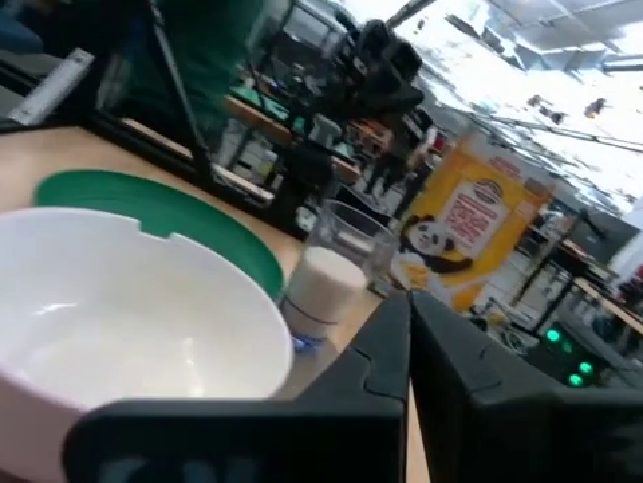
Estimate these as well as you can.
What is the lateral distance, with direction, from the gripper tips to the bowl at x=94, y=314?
19.7 centimeters to the left
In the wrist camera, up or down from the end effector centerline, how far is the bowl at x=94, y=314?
9.9 centimeters down
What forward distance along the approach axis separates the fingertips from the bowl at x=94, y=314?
About 16.8 centimeters
